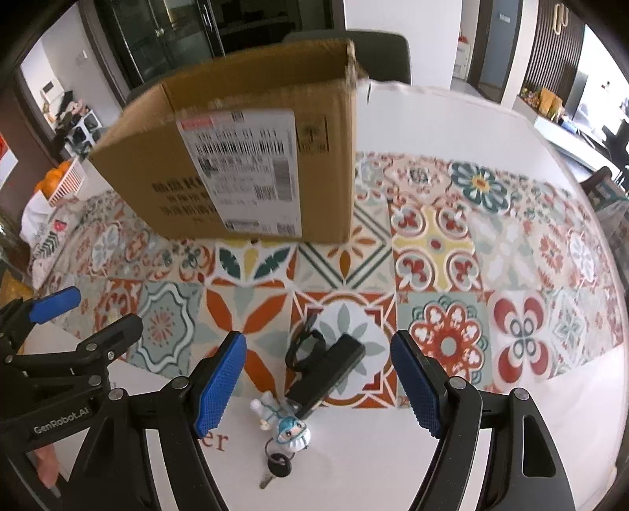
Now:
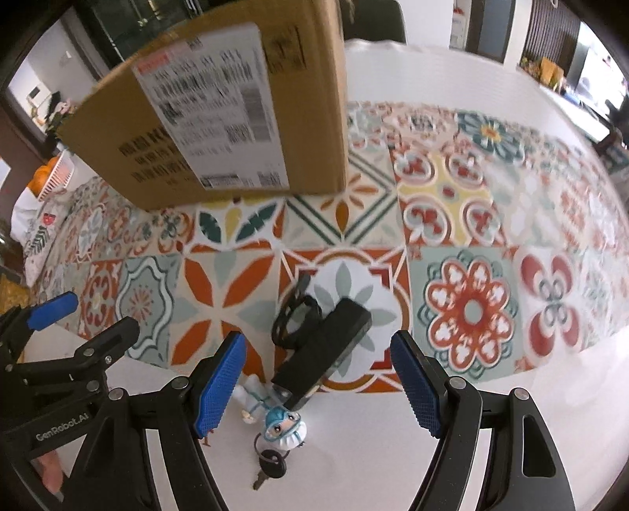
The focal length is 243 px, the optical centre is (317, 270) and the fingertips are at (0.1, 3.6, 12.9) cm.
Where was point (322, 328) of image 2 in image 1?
[326, 356]
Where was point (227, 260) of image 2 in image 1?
[245, 295]
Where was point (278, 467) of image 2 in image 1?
[284, 467]
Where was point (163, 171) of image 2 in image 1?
[192, 211]
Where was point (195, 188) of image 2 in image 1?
[217, 227]
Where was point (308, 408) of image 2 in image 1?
[312, 419]
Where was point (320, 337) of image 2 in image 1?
[324, 363]
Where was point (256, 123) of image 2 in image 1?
[282, 188]
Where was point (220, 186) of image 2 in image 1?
[241, 229]
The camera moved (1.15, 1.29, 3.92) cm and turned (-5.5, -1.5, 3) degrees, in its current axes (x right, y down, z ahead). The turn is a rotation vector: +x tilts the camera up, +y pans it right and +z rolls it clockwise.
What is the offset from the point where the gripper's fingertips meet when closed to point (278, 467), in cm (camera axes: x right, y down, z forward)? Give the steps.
In image 1: (284, 467)
Lens distortion: too large to triangulate
Depth by eye ~ 11.9 cm
Right of the camera ~ -2.6 cm
Down from the camera ~ 12.9 cm
From the fingertips = (right, down, depth) - fingertips = (-2.6, 12.9, 11.9) - (0.1, 3.6, 12.9) = (-2.7, 9.3, -1.0) cm
If I closed now, would that point be between the fingertips? no
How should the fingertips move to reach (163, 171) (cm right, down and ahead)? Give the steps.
In image 1: (192, 211)
Lens distortion: too large to triangulate
Depth by eye ~ 15.9 cm
Right of the camera ~ -12.8 cm
Down from the camera ~ -8.2 cm
From the fingertips = (right, down, depth) - fingertips = (-12.8, -8.2, 15.9) - (0.1, 3.6, 12.9) = (-12.9, -11.8, 3.0) cm
If I closed now, would that point be between the fingertips? no
